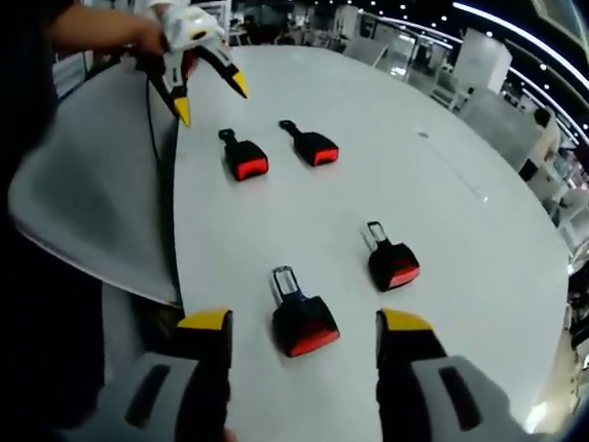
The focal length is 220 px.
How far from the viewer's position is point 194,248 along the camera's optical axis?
227mm

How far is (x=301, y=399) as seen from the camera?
146 mm

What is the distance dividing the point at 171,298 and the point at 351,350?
0.621 feet

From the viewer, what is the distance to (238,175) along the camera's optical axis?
0.287 metres

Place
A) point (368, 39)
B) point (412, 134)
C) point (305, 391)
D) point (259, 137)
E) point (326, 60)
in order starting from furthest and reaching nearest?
point (368, 39)
point (326, 60)
point (412, 134)
point (259, 137)
point (305, 391)

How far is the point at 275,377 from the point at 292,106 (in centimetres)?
53.8

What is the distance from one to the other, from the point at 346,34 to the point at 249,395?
19.168 ft

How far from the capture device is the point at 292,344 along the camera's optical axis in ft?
0.529

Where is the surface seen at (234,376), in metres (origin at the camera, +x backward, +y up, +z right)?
(-0.153, -0.139, -0.053)

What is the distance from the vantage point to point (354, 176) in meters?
0.337

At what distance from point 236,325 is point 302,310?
2.54 inches

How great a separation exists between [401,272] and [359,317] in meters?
0.064

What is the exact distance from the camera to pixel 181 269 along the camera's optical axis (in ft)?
0.685

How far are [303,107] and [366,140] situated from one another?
18.3cm

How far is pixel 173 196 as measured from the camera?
0.888 ft

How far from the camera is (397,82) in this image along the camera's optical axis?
0.959 m

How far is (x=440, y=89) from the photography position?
2164mm

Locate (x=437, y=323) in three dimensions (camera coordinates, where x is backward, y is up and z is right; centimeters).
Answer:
(-19.9, -12.3, 17.1)

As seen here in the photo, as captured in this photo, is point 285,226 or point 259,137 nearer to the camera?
point 285,226

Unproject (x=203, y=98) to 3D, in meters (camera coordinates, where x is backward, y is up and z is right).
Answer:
(-0.496, 0.339, -0.253)

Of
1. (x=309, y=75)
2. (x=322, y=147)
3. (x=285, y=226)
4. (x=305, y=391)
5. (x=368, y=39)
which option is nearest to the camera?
(x=305, y=391)

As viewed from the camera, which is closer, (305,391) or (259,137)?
(305,391)

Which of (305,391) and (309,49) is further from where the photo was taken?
(309,49)
